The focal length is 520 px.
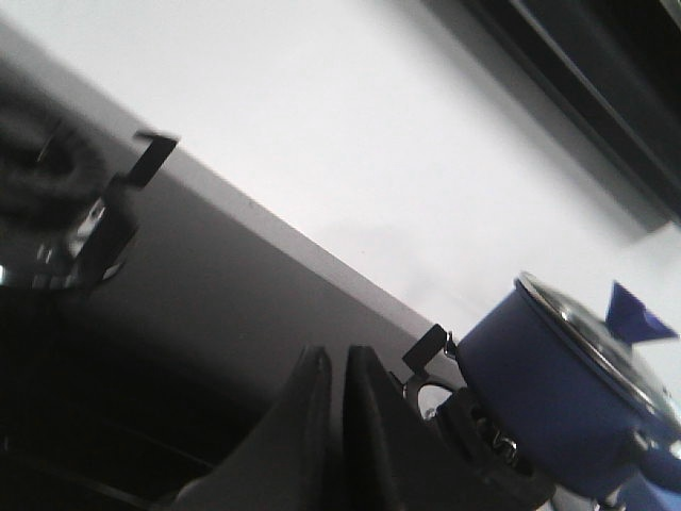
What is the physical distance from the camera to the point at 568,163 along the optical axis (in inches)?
25.52

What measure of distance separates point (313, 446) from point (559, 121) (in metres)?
0.63

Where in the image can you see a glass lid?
[596,335]

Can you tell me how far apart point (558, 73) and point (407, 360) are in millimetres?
322

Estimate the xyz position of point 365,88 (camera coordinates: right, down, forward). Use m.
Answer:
(0.027, -0.160, 0.580)

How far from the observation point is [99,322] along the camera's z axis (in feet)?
0.96

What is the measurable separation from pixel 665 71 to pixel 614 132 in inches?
3.68

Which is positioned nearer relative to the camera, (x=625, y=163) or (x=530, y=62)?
(x=530, y=62)

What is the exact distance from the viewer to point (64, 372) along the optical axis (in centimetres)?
25.3

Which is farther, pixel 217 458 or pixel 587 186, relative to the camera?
pixel 587 186

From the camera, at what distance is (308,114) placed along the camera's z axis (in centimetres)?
58.5

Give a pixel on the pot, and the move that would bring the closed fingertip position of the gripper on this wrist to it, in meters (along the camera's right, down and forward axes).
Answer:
(553, 395), offset (0.144, 0.076, 0.241)

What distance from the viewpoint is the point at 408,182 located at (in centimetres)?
63.4

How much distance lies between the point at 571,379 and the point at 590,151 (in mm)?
384

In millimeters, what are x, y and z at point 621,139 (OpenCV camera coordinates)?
(303, -102, 572)

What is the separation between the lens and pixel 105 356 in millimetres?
278

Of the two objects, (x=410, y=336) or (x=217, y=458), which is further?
(x=410, y=336)

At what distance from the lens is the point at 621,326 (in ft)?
1.32

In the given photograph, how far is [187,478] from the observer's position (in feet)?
0.82
